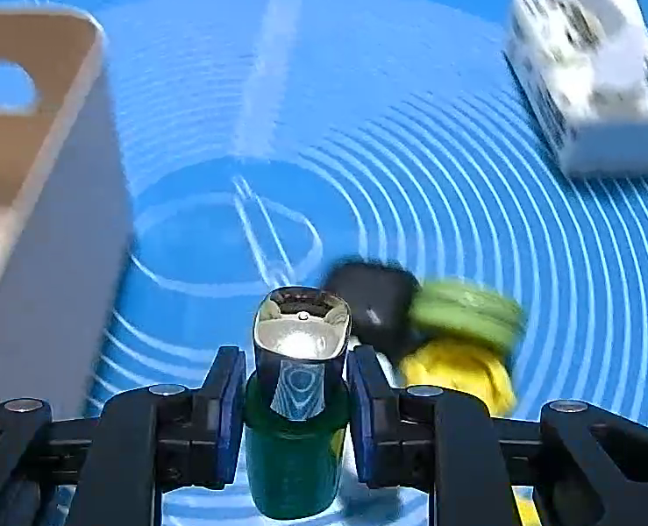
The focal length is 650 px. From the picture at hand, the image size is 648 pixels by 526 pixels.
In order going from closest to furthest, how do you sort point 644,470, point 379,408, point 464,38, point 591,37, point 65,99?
point 644,470, point 379,408, point 65,99, point 591,37, point 464,38

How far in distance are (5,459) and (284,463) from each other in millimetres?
63

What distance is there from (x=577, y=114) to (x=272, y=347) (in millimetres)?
280

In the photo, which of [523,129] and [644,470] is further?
[523,129]

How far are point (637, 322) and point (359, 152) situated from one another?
0.183 metres

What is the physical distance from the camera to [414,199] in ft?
1.164

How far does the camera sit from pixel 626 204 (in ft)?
1.160

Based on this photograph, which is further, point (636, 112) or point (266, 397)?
point (636, 112)

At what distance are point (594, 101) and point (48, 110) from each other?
0.291m

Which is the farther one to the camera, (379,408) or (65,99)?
(65,99)

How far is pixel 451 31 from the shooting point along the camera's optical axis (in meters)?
0.462

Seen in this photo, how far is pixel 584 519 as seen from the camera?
7.0 centimetres

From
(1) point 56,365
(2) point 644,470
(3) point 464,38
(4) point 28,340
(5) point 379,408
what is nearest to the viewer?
(2) point 644,470

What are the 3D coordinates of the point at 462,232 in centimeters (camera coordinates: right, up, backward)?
(7.3, 1.5, -34.0)

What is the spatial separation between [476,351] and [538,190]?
0.136 metres

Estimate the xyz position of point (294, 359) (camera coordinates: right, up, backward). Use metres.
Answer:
(-0.005, -0.017, -0.115)

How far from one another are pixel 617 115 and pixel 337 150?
16.4 centimetres

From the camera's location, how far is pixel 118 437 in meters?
0.082

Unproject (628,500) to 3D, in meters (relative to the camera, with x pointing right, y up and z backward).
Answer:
(0.034, -0.027, -0.065)

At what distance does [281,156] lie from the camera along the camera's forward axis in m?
0.377

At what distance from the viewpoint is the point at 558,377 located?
28.6 centimetres

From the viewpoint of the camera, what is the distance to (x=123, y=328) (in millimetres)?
302

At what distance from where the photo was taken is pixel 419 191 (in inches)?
14.13
